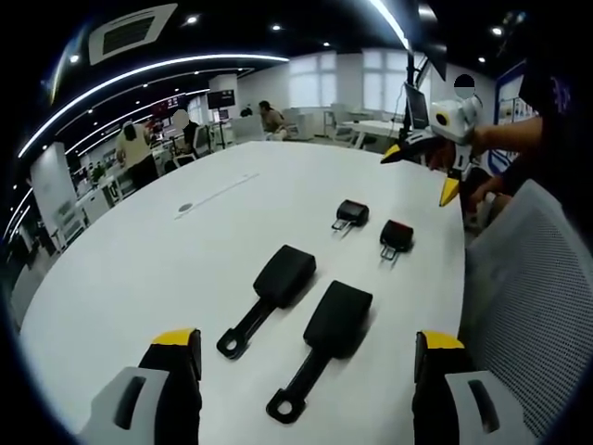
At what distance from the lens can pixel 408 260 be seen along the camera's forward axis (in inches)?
10.33

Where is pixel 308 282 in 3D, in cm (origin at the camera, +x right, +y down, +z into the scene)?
(0.4, 5.8, 25.0)

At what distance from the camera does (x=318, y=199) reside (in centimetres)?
41.9

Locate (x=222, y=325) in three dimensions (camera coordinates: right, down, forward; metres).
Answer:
(-0.098, 0.105, 0.203)

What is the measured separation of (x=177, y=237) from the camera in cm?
34.8

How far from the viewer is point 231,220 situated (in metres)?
0.38

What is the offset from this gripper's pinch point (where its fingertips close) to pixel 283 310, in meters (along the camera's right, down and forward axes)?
(-0.029, 0.027, 0.103)

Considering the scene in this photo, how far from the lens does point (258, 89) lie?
4.21m

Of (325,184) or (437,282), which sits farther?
(325,184)

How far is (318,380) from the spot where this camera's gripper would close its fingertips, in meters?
0.09

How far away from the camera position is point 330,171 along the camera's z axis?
1.822 ft

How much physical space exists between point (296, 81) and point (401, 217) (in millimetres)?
4894

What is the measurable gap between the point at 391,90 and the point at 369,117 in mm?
1032

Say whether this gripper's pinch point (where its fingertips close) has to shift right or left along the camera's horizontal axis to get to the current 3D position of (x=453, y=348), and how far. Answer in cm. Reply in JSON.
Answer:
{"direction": "right", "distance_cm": 7.1}

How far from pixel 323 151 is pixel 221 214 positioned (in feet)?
1.74

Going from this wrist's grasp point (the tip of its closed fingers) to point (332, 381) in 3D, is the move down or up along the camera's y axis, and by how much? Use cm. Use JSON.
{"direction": "down", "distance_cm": 7.9}

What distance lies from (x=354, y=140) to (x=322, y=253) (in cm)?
228.1

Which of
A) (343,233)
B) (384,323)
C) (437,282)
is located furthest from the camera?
(343,233)

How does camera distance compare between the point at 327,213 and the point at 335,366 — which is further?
the point at 327,213

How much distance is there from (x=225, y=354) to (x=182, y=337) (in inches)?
4.72

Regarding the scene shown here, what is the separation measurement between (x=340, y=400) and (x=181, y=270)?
0.966ft

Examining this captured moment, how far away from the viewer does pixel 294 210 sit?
39.0cm

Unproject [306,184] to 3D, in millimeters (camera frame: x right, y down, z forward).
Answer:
(4, -134, 487)

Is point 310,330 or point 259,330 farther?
point 259,330

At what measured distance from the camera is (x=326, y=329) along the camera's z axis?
0.17m

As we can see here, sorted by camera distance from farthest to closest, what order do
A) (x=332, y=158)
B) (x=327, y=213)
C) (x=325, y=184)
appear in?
(x=332, y=158)
(x=325, y=184)
(x=327, y=213)

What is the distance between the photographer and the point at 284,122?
311.1 cm
